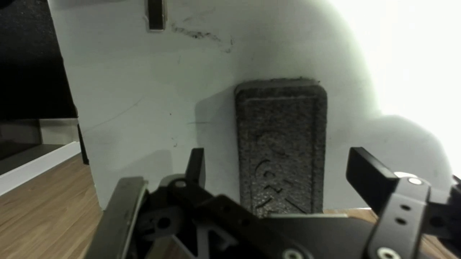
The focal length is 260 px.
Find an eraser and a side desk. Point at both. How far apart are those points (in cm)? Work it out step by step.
Eraser: at (281, 140), depth ~ 14.4 cm
Side desk: at (143, 82), depth ~ 17.9 cm
Difference in the image plane ~ 9.4 cm
Depth difference = 17.9 - 14.4 = 3.5 cm
Total distance = sqrt(difference in the image plane**2 + depth difference**2) = sqrt(9.4**2 + 3.5**2) = 10.0 cm
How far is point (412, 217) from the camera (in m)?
0.09
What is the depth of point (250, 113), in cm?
14.4
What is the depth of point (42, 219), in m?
0.65
